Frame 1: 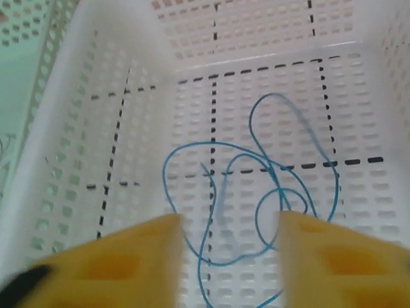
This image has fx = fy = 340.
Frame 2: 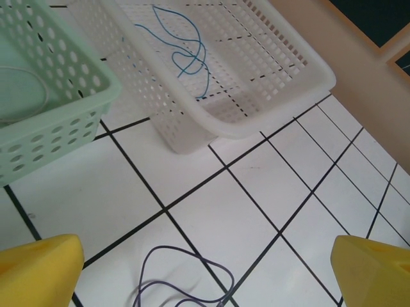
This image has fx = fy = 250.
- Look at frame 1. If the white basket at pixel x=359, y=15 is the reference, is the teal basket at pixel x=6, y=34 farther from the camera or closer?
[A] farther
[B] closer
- [A]
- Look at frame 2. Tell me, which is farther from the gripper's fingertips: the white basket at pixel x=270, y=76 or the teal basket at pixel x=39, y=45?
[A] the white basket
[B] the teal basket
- [A]
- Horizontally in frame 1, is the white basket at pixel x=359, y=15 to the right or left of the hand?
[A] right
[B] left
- [A]
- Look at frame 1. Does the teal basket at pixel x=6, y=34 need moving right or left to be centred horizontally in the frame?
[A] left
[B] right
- [B]
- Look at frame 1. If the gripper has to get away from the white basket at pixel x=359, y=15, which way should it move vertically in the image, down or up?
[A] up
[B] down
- [B]
